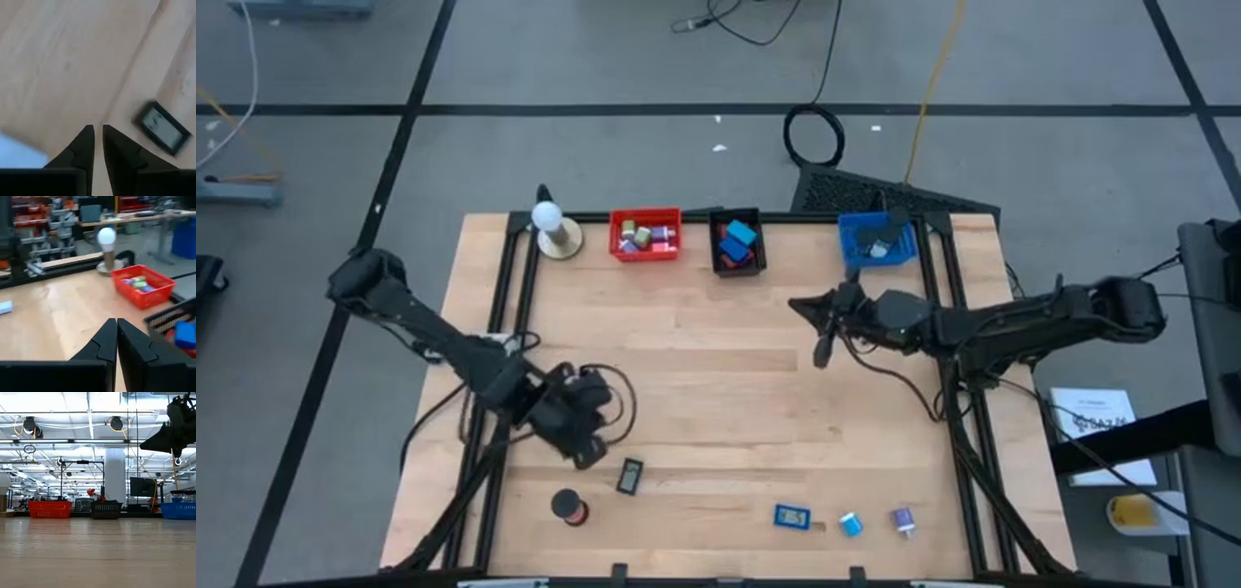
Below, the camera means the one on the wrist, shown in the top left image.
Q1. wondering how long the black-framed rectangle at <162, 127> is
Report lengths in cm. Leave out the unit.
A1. 6.2

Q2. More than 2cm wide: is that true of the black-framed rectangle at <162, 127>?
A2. Yes

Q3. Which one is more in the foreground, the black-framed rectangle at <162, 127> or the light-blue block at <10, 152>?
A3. light-blue block

